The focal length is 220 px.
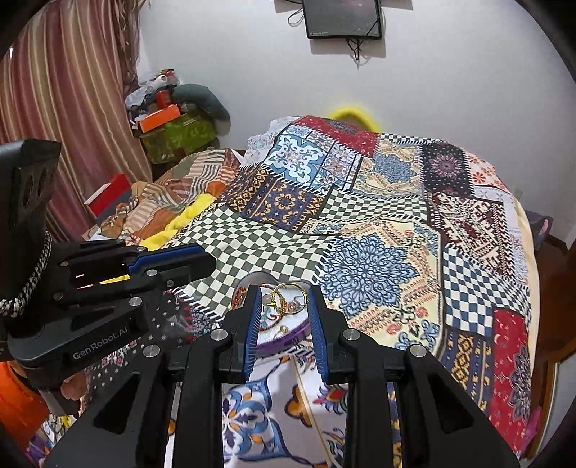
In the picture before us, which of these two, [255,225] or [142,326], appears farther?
[255,225]

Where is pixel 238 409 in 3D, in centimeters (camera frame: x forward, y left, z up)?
(15.1, 3.7, -15.1)

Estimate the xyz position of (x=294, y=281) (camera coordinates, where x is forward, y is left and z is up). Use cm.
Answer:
(25.9, -1.6, -5.1)

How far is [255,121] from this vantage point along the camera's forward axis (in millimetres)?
1416

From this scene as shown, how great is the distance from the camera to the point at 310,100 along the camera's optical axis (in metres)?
1.155

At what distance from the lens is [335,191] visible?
0.462m

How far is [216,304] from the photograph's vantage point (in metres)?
0.288

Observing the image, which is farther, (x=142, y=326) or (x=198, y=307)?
(x=198, y=307)

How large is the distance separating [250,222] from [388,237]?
242 millimetres

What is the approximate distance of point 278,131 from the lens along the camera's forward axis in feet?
1.768

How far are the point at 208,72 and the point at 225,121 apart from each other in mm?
431

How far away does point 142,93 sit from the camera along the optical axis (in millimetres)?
1222

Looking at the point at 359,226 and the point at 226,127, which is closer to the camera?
the point at 359,226

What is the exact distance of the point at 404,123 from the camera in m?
0.988

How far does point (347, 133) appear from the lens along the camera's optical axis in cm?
58.7

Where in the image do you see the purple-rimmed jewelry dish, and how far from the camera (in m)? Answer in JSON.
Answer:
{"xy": [288, 340], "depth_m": 0.213}

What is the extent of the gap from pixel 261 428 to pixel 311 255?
0.736ft

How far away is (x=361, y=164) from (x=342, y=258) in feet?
1.110
